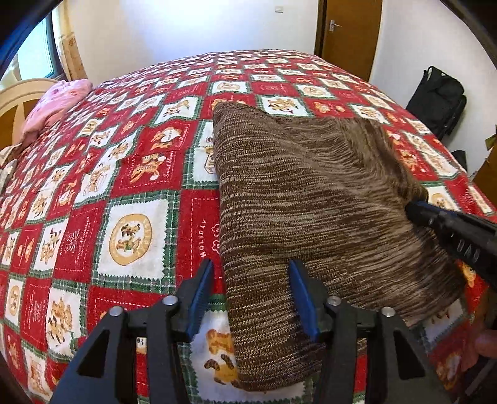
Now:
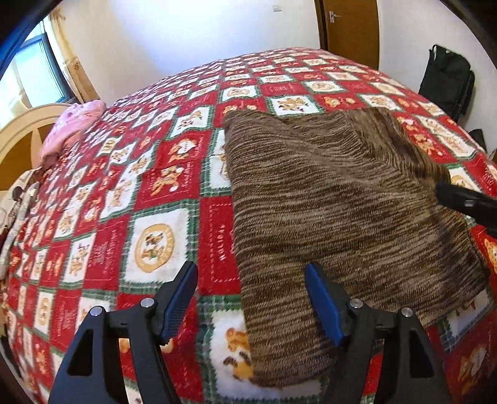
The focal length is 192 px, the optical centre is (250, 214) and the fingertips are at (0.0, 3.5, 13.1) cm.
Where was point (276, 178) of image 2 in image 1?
[267, 177]
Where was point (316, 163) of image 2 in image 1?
[309, 166]
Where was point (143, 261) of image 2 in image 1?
[118, 253]
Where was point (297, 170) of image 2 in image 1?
[290, 171]
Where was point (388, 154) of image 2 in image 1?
[376, 166]
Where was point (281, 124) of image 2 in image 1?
[273, 122]
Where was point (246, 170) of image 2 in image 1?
[238, 164]
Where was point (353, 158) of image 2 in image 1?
[343, 166]
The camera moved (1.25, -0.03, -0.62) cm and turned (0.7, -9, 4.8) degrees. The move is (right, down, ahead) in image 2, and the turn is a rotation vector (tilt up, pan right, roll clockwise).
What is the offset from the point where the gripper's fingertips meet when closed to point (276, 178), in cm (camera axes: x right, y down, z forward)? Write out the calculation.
In image 1: (267, 177)
Lens distortion: small
Without the rotation = (267, 177) rotated by (-0.7, 9, -4.8) degrees = (295, 176)
Shift in x = 295 - 276 = 19 px
Pixels from centre = 295 - 250 = 45 px
Depth = (focal length × move right - pixels from centre × move ahead) / shift = (192 × 1.25 - 45 × (-0.62)) / 19 = (240 - (-27.9)) / 19 = 267.9 / 19 = 14.1 cm
Right of the camera = (x - centre x) × depth / focal length = (276 - 250) × 14.1 / 192 = 1.9 cm
Down from the camera = (y - centre y) × depth / focal length = (178 - 214) × 14.1 / 192 = -2.6 cm
From the fingertips = (right, down, depth) - fingertips = (1.9, -2.6, 14.1) - (0.0, 3.5, 13.1) = (1.9, -6.1, 1.0) cm
If I closed now, would that point be between the fingertips? no
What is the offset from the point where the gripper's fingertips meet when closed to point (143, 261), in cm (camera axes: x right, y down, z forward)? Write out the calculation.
In image 1: (118, 253)
Lens distortion: too large to triangulate
Depth by eye ≈ 16.5 cm
Right of the camera ≈ -10.6 cm
Down from the camera ≈ 4.7 cm
From the fingertips = (right, down, depth) - fingertips = (-10.6, 4.7, 16.5) - (0.0, 3.5, 13.1) = (-10.6, 1.2, 3.4) cm
If I closed now, would that point be between the fingertips? no
